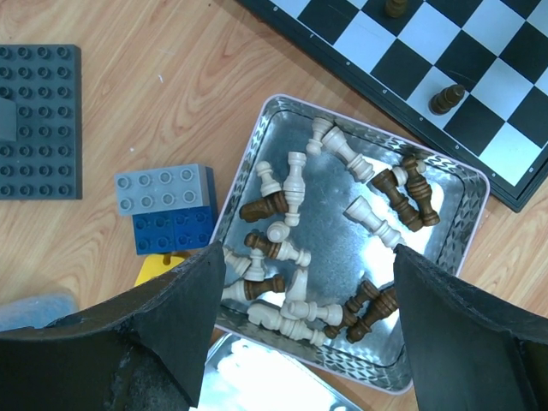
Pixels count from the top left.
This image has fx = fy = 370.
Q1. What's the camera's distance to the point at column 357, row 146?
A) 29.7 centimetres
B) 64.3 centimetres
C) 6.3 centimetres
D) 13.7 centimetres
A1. A) 29.7 centimetres

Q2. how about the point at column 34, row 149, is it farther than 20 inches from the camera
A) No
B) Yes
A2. A) No

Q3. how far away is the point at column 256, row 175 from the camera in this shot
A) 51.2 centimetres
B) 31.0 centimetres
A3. B) 31.0 centimetres

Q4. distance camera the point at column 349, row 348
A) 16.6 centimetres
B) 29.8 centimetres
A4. B) 29.8 centimetres

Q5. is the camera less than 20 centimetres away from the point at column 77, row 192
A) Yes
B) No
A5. B) No

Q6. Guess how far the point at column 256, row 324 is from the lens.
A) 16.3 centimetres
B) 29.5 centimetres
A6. B) 29.5 centimetres

